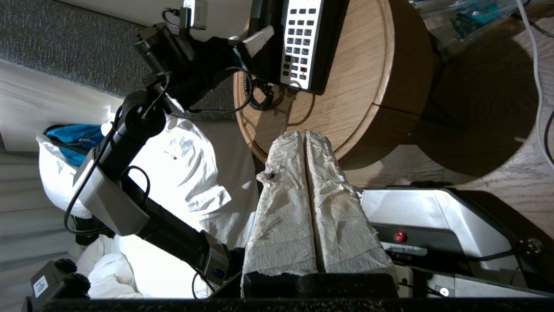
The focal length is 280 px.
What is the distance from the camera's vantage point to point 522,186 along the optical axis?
71.5 cm

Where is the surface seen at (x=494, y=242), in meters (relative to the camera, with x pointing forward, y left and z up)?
(0.584, -0.470, -0.185)

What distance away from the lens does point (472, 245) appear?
610 millimetres

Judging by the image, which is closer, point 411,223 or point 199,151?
point 411,223

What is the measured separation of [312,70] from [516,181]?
0.670 metres

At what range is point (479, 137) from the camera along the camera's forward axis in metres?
0.788

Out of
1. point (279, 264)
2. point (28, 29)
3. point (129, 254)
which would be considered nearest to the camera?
point (279, 264)

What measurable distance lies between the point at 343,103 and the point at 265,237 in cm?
41.6

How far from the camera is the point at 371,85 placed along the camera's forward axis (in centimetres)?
41.9

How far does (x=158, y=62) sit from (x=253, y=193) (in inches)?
28.06

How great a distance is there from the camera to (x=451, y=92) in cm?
85.2

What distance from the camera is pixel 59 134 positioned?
1.065 m

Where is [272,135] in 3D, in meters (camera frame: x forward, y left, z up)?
(0.610, 0.009, 0.045)

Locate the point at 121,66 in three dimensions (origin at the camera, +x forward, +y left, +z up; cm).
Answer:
(79.7, 44.8, 25.9)

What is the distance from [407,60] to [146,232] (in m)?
0.553

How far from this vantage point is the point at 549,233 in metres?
0.680

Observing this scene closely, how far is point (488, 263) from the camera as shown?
1.929 feet

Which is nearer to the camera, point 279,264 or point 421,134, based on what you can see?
point 279,264

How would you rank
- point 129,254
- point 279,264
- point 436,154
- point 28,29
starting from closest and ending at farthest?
point 279,264 < point 28,29 < point 436,154 < point 129,254

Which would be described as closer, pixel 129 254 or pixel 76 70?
pixel 76 70

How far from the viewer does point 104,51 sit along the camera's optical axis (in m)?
0.774

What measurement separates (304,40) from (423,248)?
58.2cm

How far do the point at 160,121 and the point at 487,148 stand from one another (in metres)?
0.851
